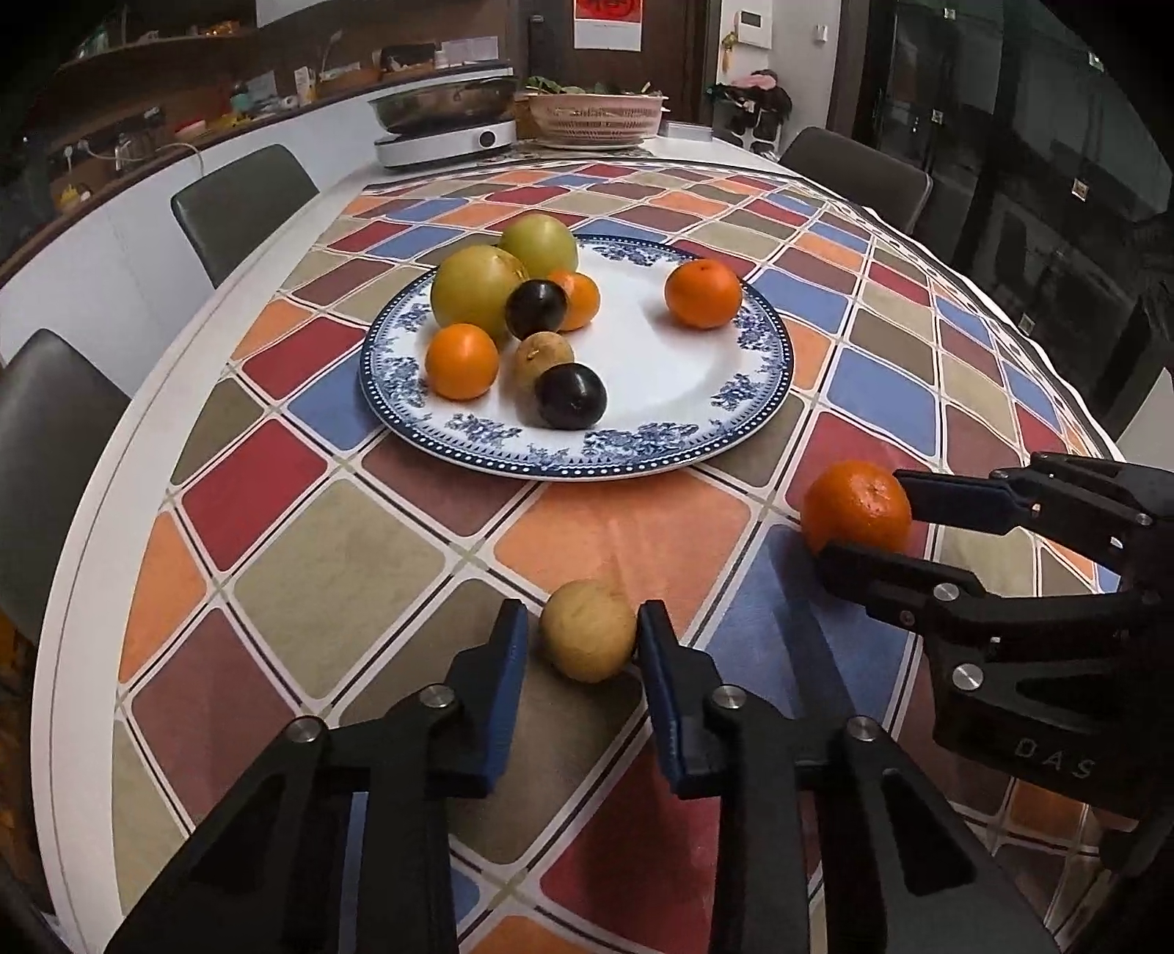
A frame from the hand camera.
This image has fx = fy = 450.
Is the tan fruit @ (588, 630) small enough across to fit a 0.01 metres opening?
no

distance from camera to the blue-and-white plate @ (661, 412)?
around 17.7 centimetres

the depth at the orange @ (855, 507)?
around 11.9 centimetres

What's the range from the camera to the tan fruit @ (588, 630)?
around 10.7 centimetres

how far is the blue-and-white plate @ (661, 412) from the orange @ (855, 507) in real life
around 8.6 centimetres

